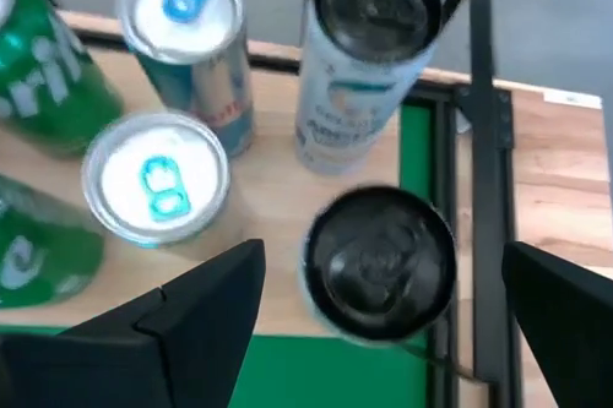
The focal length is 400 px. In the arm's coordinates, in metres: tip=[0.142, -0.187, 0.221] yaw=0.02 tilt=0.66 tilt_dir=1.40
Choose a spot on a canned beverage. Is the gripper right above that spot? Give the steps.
Canned beverage: at (379, 261)
Going straight down, the gripper lands at: (369, 266)
Error right in the picture ≈ 0.003 m
Error up in the picture ≈ 0.002 m
Picture right, in the arm's axes = (cos(yaw), sin(yaw)) = (cos(0.02), sin(0.02)) = (1.000, 0.020)
Picture up, in the arm's axes = (-sin(yaw), cos(yaw)) = (-0.020, 1.000)
Move = error right × picture right + error up × picture up = 0.003 × (1.000, 0.020) + 0.002 × (-0.020, 1.000) = (0.003, 0.002) m
Goal = tip + move = (0.142, -0.187) + (0.003, 0.002) = (0.145, -0.185) m
Length of the move = √(0.003² + 0.002²) = 0.004 m
Lined up (within 0.02 m)? 0.004 < 0.02, so yes
